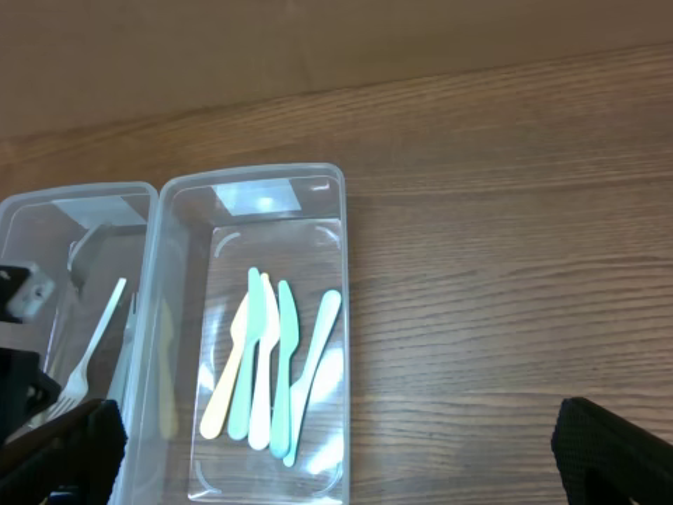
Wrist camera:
- How far into the scene is point (555, 112), counting from the camera? In cm, please. Number only.
= 52.5
- In this picture, how far from the camera is point (243, 338)? In cm, please. Number only.
= 47.8
- How much farther off is point (457, 429) than point (75, 443)? In cm, please. Number only.
= 34.3
- Tell me the distance from the camera to point (211, 364). In cm, please. Number only.
= 47.9
- Estimate depth: point (276, 401). In cm, please. Number only.
= 44.7
